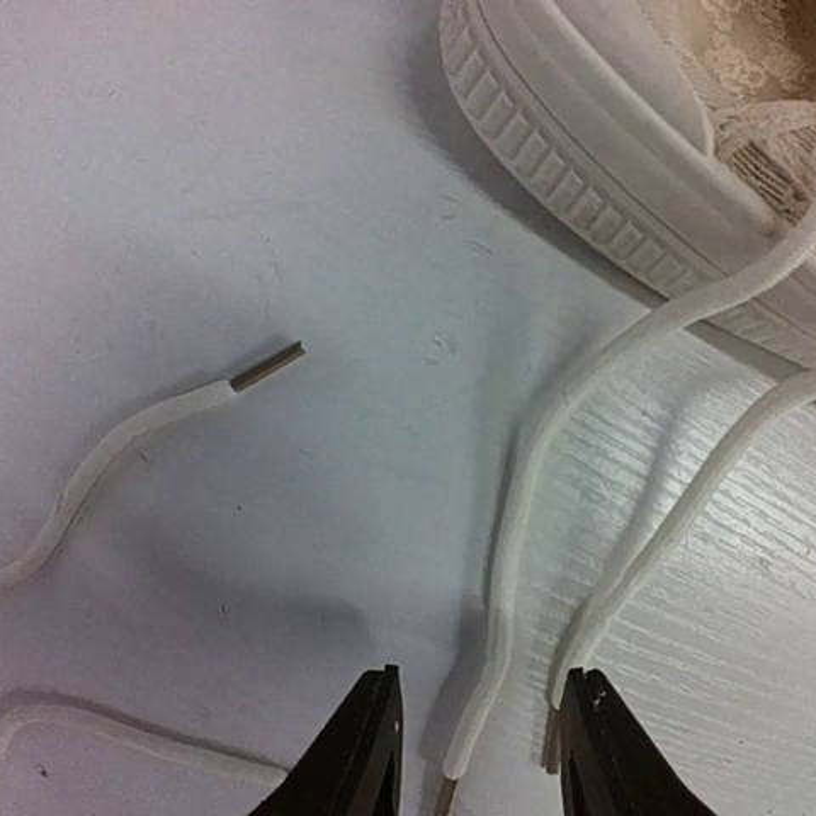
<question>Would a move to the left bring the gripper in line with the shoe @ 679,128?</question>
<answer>nope</answer>
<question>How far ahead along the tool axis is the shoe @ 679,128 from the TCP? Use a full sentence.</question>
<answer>The remaining forward travel before the fingers are even with the shoe @ 679,128 is 1.3 inches.</answer>
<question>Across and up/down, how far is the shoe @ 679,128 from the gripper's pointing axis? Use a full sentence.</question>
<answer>The sideways and vertical offset from the gripper's axis to the shoe @ 679,128 is 1.2 inches to the right and 3.6 inches up.</answer>
